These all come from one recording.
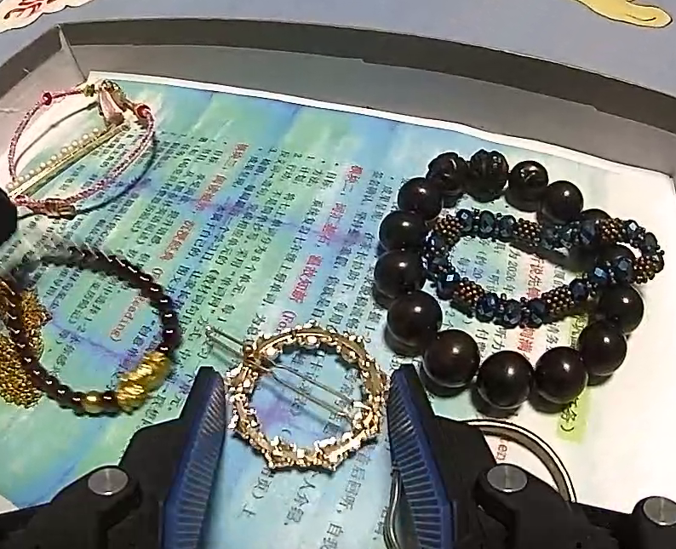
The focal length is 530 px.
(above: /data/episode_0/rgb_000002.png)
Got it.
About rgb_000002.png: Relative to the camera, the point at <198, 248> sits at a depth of 16.5 centimeters.
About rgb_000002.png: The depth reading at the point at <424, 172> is 17.9 centimeters.
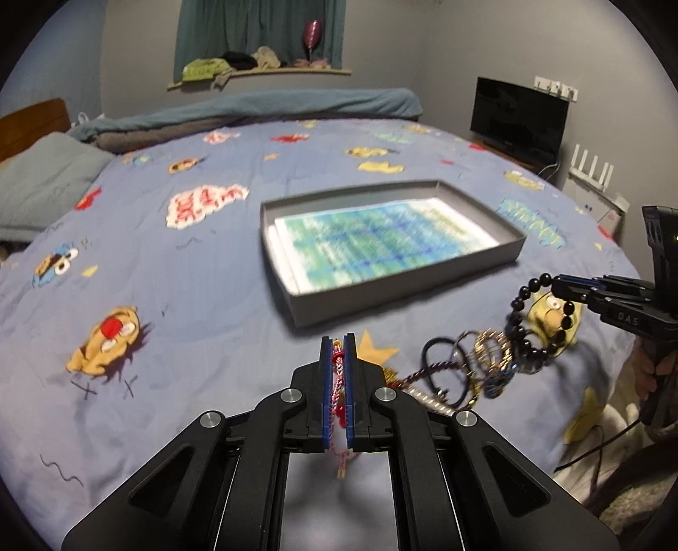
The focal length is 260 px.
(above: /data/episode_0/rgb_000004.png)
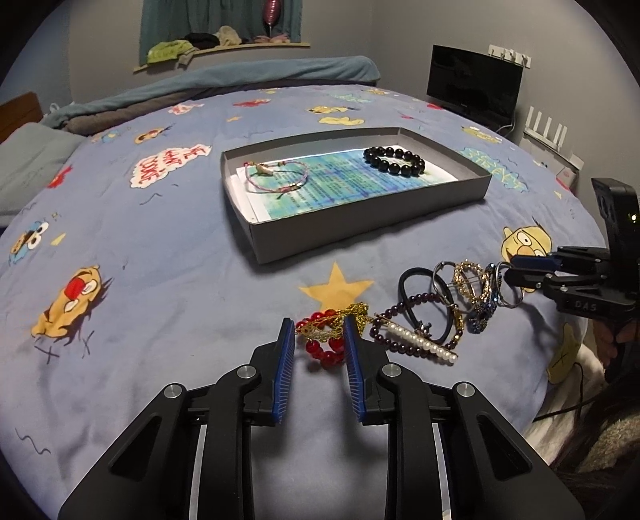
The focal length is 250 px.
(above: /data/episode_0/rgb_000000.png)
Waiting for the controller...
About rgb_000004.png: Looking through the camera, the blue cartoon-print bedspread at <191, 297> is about 23.7 centimeters away.
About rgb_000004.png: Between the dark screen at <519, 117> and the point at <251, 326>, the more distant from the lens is the dark screen at <519, 117>.
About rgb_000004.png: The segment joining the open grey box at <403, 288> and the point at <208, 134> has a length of 98.0 centimeters.
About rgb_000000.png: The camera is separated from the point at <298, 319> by 15.6 centimeters.
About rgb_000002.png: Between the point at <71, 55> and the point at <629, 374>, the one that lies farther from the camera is the point at <71, 55>.
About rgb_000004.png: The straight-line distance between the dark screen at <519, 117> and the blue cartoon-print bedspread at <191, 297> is 182.0 centimeters.
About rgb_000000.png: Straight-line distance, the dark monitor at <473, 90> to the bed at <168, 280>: 181.7 centimeters.
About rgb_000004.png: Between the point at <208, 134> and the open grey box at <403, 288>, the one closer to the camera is the open grey box at <403, 288>.
